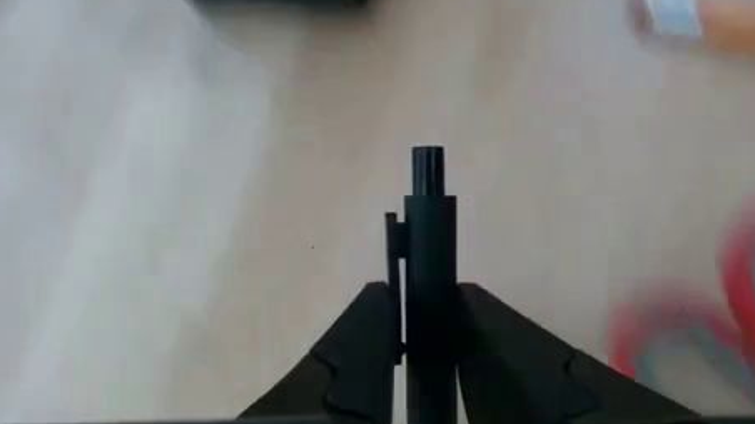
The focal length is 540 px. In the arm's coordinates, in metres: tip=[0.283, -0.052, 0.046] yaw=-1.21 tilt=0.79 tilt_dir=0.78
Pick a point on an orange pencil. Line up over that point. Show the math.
Orange pencil: pixel (732, 27)
Where the gripper would land: (421, 302)
Offset right in the image ≈ 0.082 m
Offset up in the image ≈ 0.085 m
Image right, in the arm's axes = (cos(yaw), sin(yaw)) = (cos(-1.21), sin(-1.21)) = (0.353, -0.936)
Image up, in the arm's axes = (-sin(yaw), cos(yaw)) = (0.936, 0.353)
Move = offset right × image right + offset up × image up = 0.082 × (0.353, -0.936) + 0.085 × (0.936, 0.353) = (0.109, -0.047) m
Goal = tip + move = (0.283, -0.052) + (0.109, -0.047) = (0.392, -0.099) m
Length of the move = √(0.109² + (-0.047)²) = 0.119 m
Lined up before moving (within 0.02 m)? 0.119 ≥ 0.02, so no
